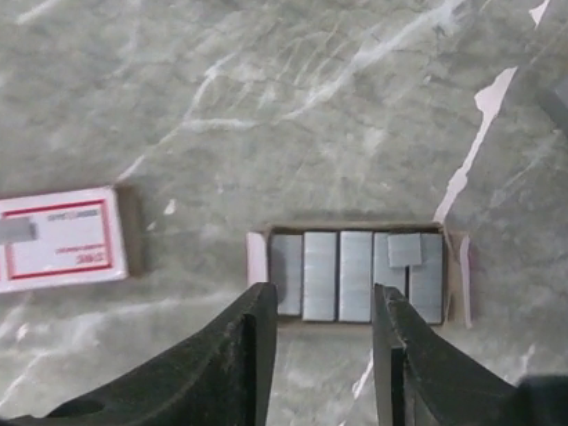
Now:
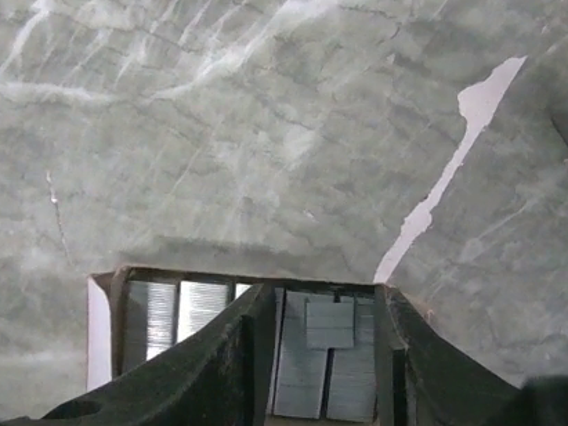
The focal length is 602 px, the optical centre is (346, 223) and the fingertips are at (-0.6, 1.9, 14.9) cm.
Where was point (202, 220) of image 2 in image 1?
[315, 195]
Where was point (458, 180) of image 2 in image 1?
[482, 152]
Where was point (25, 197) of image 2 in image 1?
[203, 191]
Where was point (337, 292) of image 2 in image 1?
[408, 233]
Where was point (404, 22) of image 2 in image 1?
[434, 55]
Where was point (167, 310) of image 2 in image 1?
[297, 253]
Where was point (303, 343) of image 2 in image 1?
[386, 264]
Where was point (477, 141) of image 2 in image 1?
[491, 125]
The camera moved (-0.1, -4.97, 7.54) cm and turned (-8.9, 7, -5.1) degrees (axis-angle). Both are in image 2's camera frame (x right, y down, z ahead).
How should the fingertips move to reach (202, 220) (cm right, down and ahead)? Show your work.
Same point in image 1: (315, 195)
Lens distortion: small
Corrected for the turn = (315, 195) rotated by (8.9, -7, 5.1) degrees = (246, 93)
Parallax in y = 93 − 220 = -127 px
Pixels from centre = 93 − 223 = -130 px
Depth = (focal length × move down − pixels from centre × move ahead) ÷ parallax = (602 × (-4.97) − (-130) × 7.54) ÷ (-127) = (-2991.94 − (-980.2)) ÷ (-127) = -2011.74 ÷ (-127) = 15.8 cm
Right of the camera = (x − centre x) × depth ÷ focal length = (202 − 346) × 15.8 ÷ 602 = -3.8 cm
Down from the camera = (y − centre y) × depth ÷ focal length = (220 − 223) × 15.8 ÷ 602 = -0.1 cm
Offset = (right, down, depth) − fingertips = (-3.8, -0.1, 15.8) − (-0.6, 1.9, 14.9) = (-3.2, -2.0, 0.9) cm
Is that point where the fingertips would close? no
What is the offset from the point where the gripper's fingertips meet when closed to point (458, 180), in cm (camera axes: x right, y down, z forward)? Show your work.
Same point in image 1: (482, 152)
Lens distortion: small
Corrected for the turn = (482, 152) rotated by (8.9, -7, 5.1) degrees = (419, 67)
Parallax in y = 67 − 180 = -113 px
Pixels from centre = 67 − 223 = -156 px
Depth = (focal length × move down − pixels from centre × move ahead) ÷ parallax = (602 × (-4.97) − (-156) × 7.54) ÷ (-113) = (-2991.94 − (-1176.24)) ÷ (-113) = -1815.7 ÷ (-113) = 16.1 cm
Right of the camera = (x − centre x) × depth ÷ focal length = (458 − 346) × 16.1 ÷ 602 = 3.0 cm
Down from the camera = (y − centre y) × depth ÷ focal length = (180 − 223) × 16.1 ÷ 602 = -1.2 cm
Offset = (right, down, depth) − fingertips = (3.0, -1.2, 16.1) − (-0.6, 1.9, 14.9) = (3.6, -3.1, 1.2) cm
Is that point where the fingertips would close? no
